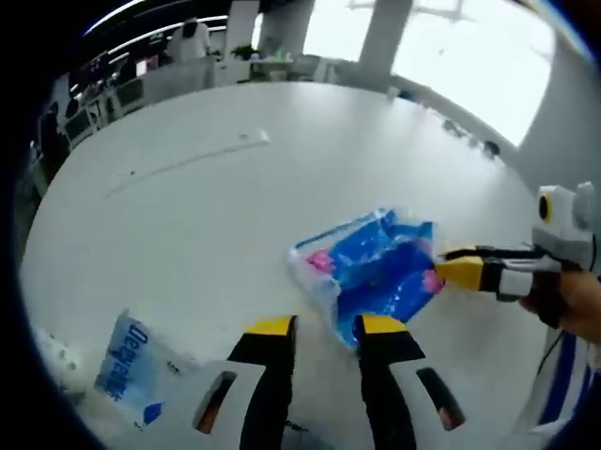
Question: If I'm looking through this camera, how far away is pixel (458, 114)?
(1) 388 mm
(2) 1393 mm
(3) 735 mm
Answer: 2

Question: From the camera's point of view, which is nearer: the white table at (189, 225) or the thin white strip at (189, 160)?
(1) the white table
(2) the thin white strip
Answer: 1

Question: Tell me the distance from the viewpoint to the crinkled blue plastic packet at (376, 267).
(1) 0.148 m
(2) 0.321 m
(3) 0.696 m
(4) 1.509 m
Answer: 1

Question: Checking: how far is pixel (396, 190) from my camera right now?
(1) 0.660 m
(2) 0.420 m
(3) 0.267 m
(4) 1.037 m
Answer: 3

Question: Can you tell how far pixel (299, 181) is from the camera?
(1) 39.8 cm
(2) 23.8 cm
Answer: 2

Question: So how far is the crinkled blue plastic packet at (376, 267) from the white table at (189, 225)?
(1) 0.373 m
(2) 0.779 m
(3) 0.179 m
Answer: 3

